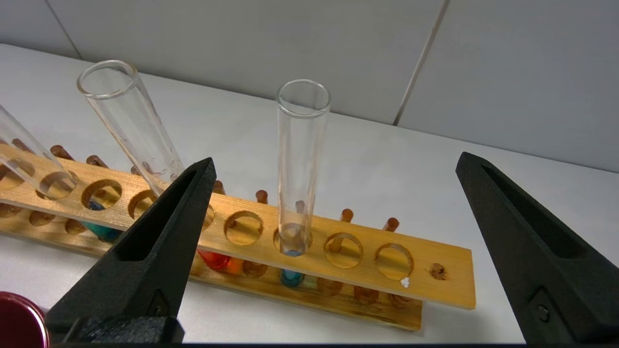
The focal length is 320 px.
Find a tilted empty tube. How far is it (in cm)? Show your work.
Position in the image: (131, 125)
Opposite edges: (114, 137), (154, 109)
Size in pixels = √((154 - 114)² + (137 - 109)²) = 49 px
Real size ≈ 1.7 cm
Depth = focal length · real size / size in pixels = 320 · 1.7 / 49 = 11.1 cm
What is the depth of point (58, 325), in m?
0.063
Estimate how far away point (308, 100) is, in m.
0.105
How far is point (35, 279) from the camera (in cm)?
23.9
